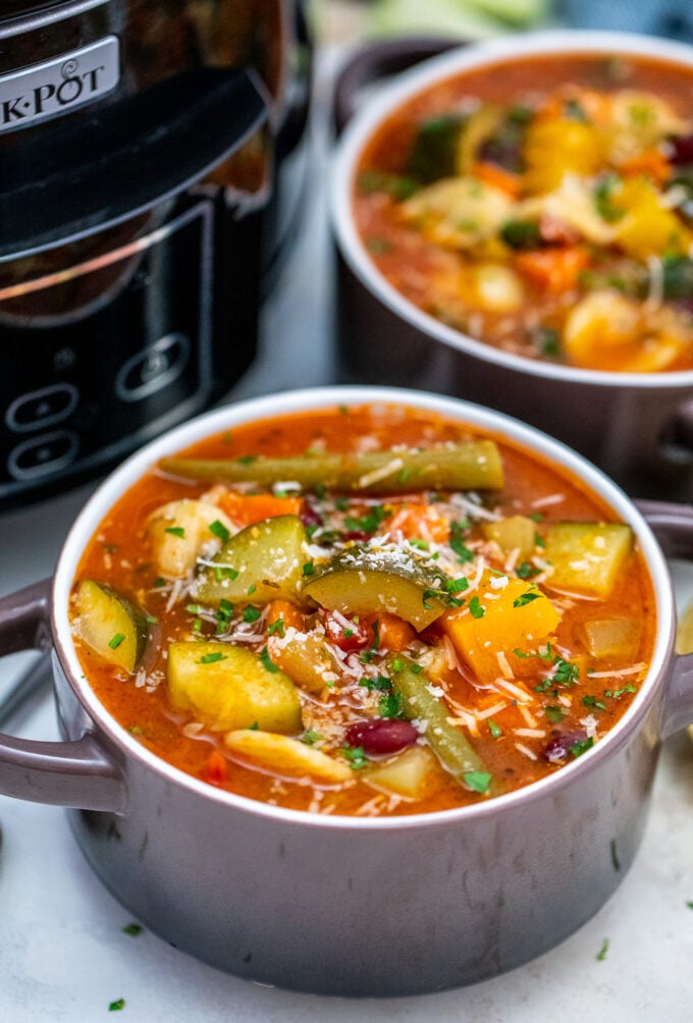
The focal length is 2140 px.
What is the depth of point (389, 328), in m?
0.519
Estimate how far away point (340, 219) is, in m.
0.543
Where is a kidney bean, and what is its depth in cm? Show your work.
Pixel: (382, 736)
Opposite edges: (347, 737), (418, 735)
Apparent span = sqrt((418 - 347)**2 + (737 - 735)**2) = 71 px
Physical span ~ 1.4 cm
Distance from the camera = focal length * physical span / apparent span = 2140 * 1.4 / 71 = 42.2 cm
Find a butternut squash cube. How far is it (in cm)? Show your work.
Pixel: (499, 623)
Opposite edges: (455, 648), (546, 596)
Apparent span = sqrt((546 - 455)**2 + (648 - 596)**2) = 105 px
Physical span ~ 2.1 cm
Distance from the camera = focal length * physical span / apparent span = 2140 * 2.1 / 105 = 42.8 cm
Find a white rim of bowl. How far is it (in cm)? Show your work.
Pixel: (333, 400)
Opposite edges: (57, 569), (672, 594)
Apparent span = sqrt((672 - 57)**2 + (594 - 569)**2) = 616 px
Physical span ~ 13.1 cm
Distance from the camera = focal length * physical span / apparent span = 2140 * 13.1 / 616 = 45.5 cm
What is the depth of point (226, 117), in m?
0.464
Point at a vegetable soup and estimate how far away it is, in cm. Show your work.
Pixel: (362, 613)
Opposite edges: (70, 601), (652, 622)
Apparent span = sqrt((652 - 70)**2 + (622 - 601)**2) = 582 px
Physical span ~ 11.7 cm
Distance from the camera = focal length * physical span / apparent span = 2140 * 11.7 / 582 = 43.0 cm
